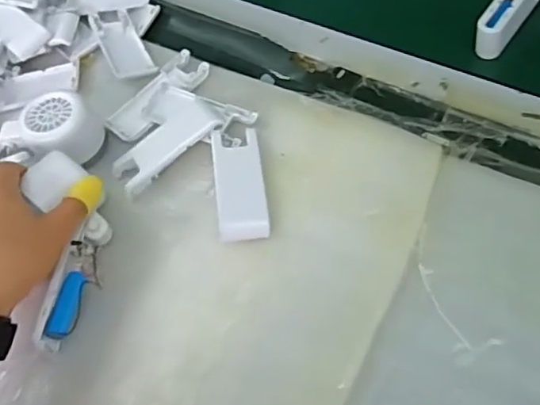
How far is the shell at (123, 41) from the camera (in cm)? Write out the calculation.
Endpoints: (96, 13), (131, 79)
Physical size ~ 7.4 cm
Size in pixels = sqrt((131 - 96)**2 + (79 - 13)**2) = 75 px
Focal length ~ 580 px
Depth = focal length * physical size / size in pixels = 580 * 7.4 / 75 = 57.2 cm
